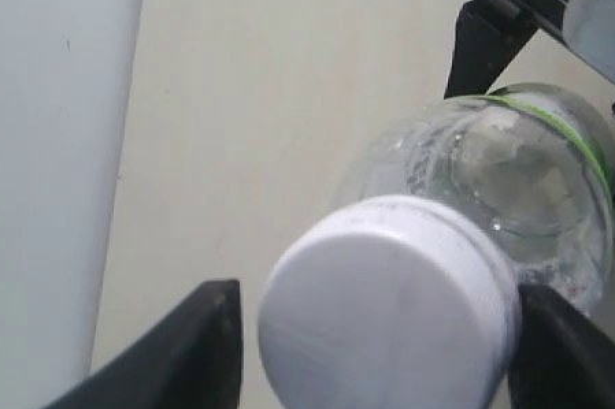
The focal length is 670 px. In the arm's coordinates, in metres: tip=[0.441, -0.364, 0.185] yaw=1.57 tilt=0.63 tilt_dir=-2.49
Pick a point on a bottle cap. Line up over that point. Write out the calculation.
Bottle cap: at (392, 364)
Where the gripper would land: (384, 332)
Offset right in the image: about 0.008 m
Offset up in the image: about -0.002 m
Image right, in the arm's axes = (cos(yaw), sin(yaw)) = (cos(1.57), sin(1.57)) = (0.001, 1.000)
Image up, in the arm's axes = (-sin(yaw), cos(yaw)) = (-1.000, 0.001)
Move = offset right * image right + offset up * image up = 0.008 * (0.001, 1.000) + (-0.002) * (-1.000, 0.001) = (0.002, 0.008) m
Target = tip + move = (0.441, -0.364) + (0.002, 0.008) = (0.443, -0.356) m
Length of the move = sqrt(0.002^2 + 0.008^2) = 0.008 m
Lined up before the move (within 0.02 m)? 0.008 < 0.02, so yes
